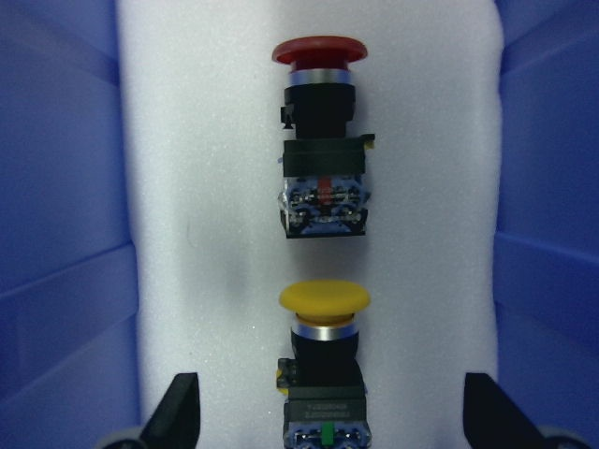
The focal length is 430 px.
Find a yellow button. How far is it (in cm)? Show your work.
Position in the image: (323, 296)
Endpoints: (280, 298), (369, 298)
Apparent size = 369 - 280 = 89 px
Actual size ≈ 3.9 cm
Depth = focal length * actual size / apparent size = 430 * 3.9 / 89 = 18.8 cm
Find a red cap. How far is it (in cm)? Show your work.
Position in the image: (314, 51)
Endpoints: (272, 54), (366, 51)
Apparent size = sqrt((366 - 272)^2 + (54 - 51)^2) = 94 px
Actual size ≈ 3.6 cm
Depth = focal length * actual size / apparent size = 430 * 3.6 / 94 = 16.5 cm
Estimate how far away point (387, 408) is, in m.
0.213
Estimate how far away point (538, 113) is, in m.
0.167
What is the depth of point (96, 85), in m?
0.178
